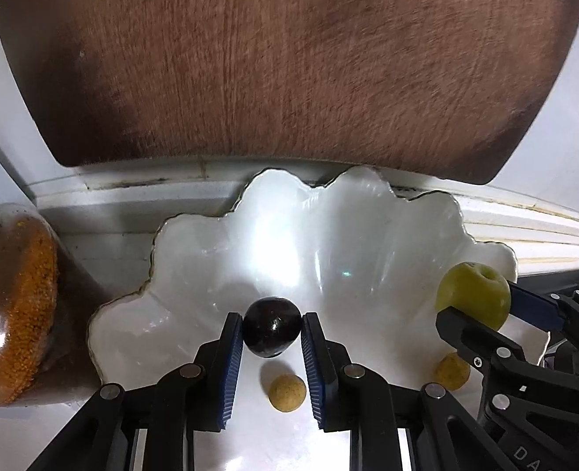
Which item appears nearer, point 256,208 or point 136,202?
point 256,208

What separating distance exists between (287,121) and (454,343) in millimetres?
131

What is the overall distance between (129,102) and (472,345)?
0.18m

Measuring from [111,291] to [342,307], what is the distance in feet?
0.60

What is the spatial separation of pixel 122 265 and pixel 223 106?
0.17 m

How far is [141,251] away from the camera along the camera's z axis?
201 mm

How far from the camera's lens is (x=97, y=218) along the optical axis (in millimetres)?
184

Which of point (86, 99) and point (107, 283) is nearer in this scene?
point (86, 99)

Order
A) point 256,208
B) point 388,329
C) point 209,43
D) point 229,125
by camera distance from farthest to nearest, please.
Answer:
point 388,329 > point 256,208 > point 229,125 > point 209,43

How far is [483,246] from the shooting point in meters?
0.16

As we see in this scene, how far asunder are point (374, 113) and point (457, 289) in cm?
9.6

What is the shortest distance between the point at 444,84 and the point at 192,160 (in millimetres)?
154

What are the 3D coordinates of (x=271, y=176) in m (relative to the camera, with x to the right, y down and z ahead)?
(-0.010, -0.034, 0.151)

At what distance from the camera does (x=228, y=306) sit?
154mm

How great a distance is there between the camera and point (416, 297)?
183mm

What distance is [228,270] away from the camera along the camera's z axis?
0.15 m

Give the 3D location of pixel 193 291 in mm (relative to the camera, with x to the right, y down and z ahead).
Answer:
(-52, 30, 138)

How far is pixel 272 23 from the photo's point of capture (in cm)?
7.3

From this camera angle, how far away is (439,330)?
120 millimetres

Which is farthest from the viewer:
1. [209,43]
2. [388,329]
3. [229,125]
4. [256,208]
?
[388,329]

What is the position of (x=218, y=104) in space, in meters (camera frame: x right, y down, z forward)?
(-0.029, -0.055, 0.101)

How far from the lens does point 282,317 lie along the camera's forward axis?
0.364 ft

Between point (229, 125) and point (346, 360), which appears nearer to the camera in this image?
point (346, 360)
